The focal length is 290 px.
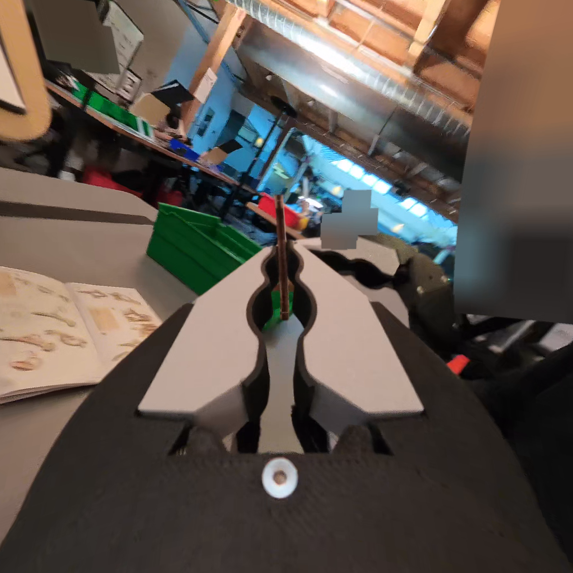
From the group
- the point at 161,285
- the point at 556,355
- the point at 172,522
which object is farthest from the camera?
the point at 161,285

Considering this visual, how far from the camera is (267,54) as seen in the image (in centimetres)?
412.9

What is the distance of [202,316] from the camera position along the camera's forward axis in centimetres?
8.9

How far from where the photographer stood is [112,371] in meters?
0.07

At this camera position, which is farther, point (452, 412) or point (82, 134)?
point (82, 134)

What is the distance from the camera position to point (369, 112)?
4.02 metres

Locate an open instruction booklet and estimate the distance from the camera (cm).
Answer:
(49, 324), 27.3 cm

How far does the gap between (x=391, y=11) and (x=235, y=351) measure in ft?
15.81

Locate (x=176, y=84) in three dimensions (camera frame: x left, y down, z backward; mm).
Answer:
(885, -1619, -2259)

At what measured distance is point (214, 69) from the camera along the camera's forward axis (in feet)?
13.42

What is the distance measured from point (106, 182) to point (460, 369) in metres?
2.88

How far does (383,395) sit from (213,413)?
3.9cm

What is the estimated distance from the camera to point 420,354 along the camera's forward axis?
7.8cm

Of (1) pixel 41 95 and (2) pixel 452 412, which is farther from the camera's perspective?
(1) pixel 41 95

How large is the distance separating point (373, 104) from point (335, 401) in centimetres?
482.5

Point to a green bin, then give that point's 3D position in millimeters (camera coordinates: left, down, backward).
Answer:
(198,249), at (154, -65, -503)

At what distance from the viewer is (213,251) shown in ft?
1.61

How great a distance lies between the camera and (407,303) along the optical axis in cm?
21.4

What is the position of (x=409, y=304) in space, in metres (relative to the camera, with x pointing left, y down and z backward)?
(-0.089, 0.013, -0.211)

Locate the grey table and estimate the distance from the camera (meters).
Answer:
(30, 230), 0.405 meters
